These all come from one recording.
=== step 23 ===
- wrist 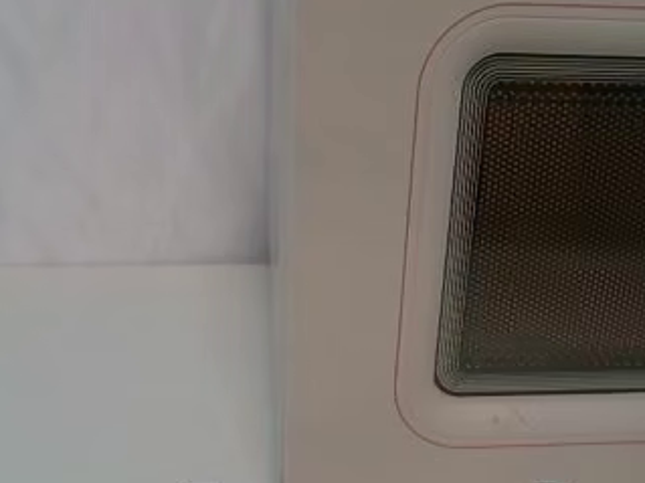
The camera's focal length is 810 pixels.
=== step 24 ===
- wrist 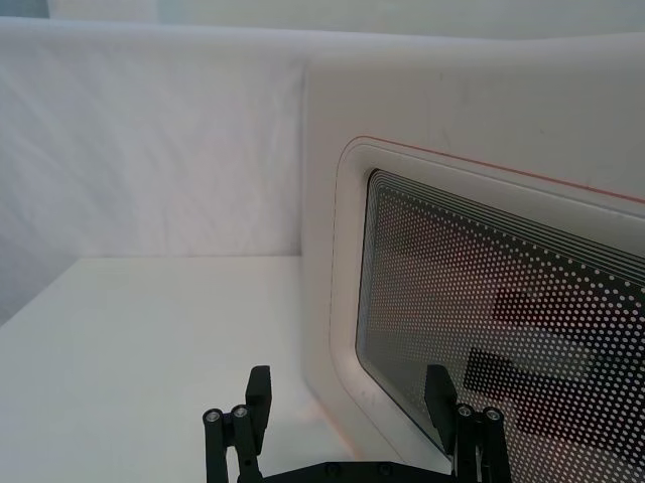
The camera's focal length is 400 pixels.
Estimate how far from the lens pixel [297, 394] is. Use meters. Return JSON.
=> {"result_m": 0.330}
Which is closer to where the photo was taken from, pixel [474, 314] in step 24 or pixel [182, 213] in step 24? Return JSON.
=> {"result": "pixel [474, 314] in step 24"}
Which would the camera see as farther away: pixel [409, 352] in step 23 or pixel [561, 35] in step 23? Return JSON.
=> {"result": "pixel [409, 352] in step 23"}
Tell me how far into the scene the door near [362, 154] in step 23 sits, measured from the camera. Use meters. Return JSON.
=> {"result_m": 0.252}
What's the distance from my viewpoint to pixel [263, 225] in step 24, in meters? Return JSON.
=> {"result_m": 0.569}
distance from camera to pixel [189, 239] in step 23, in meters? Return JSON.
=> {"result_m": 0.580}
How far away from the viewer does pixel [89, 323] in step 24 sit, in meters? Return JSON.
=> {"result_m": 0.412}
